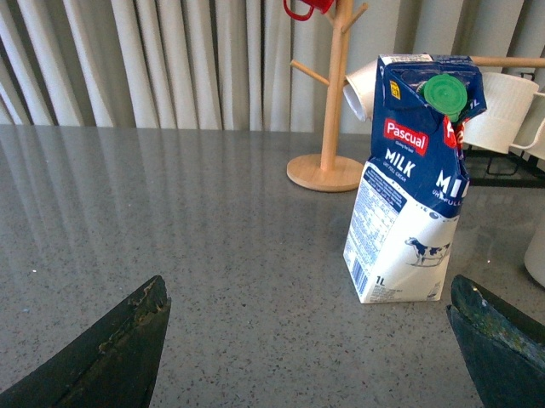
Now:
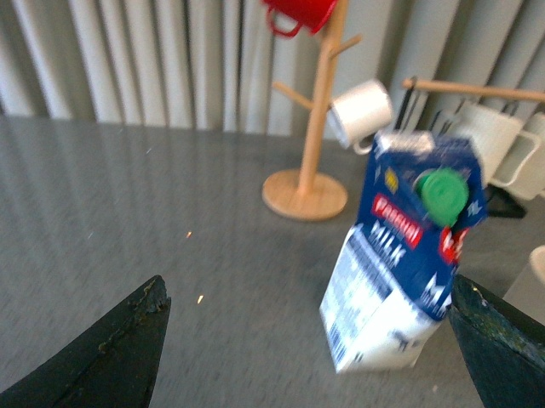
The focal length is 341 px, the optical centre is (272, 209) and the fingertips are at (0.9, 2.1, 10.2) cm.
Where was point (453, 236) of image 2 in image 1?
[456, 126]
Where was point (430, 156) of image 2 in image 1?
[430, 69]
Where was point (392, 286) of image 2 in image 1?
[405, 198]
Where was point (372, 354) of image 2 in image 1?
[393, 271]
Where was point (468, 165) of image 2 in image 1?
[468, 76]
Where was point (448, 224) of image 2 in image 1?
[451, 117]
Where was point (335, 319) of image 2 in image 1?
[356, 254]
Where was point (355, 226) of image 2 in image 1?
[370, 161]
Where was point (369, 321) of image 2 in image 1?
[386, 239]
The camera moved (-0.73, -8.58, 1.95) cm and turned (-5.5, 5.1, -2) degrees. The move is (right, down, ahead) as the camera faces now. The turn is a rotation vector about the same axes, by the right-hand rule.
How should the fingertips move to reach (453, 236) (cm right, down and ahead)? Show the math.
Same point in image 1: (456, 126)
Lens distortion: small
With the camera's turn undone = (456, 126) rotated by (5.5, -5.1, 2) degrees = (426, 101)
Shift in y = 101 - 236 = -135 px
Pixels from centre = 101 - 209 = -108 px
Depth = (focal length × move down - pixels from centre × move ahead) / shift = (341 × (-8.58) - (-108) × 1.95) / (-135) = (-2925.78 - (-210.6)) / (-135) = -2715.18 / (-135) = 20.1 cm
Right of the camera = (x - centre x) × depth / focal length = (453 - 272) × 20.1 / 341 = 10.7 cm
Down from the camera = (y - centre y) × depth / focal length = (236 - 209) × 20.1 / 341 = 1.6 cm
Offset = (right, down, depth) - fingertips = (10.7, 1.6, 20.1) - (0.9, 2.1, 10.2) = (9.8, -0.5, 9.9) cm
Between the fingers? no
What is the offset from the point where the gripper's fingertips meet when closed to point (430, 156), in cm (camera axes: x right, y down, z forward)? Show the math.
Same point in image 1: (430, 69)
Lens distortion: small
With the camera's turn undone = (430, 69) rotated by (5.5, -5.1, 2) degrees = (406, 40)
Shift in y = 40 - 156 = -116 px
Pixels from centre = 40 - 209 = -169 px
Depth = (focal length × move down - pixels from centre × move ahead) / shift = (341 × (-8.58) - (-169) × 1.95) / (-116) = (-2925.78 - (-329.55)) / (-116) = -2596.23 / (-116) = 22.4 cm
Right of the camera = (x - centre x) × depth / focal length = (430 - 272) × 22.4 / 341 = 10.4 cm
Down from the camera = (y - centre y) × depth / focal length = (156 - 209) × 22.4 / 341 = -3.5 cm
Offset = (right, down, depth) - fingertips = (10.4, -3.5, 22.4) - (0.9, 2.1, 10.2) = (9.5, -5.6, 12.2) cm
Between the fingers? no
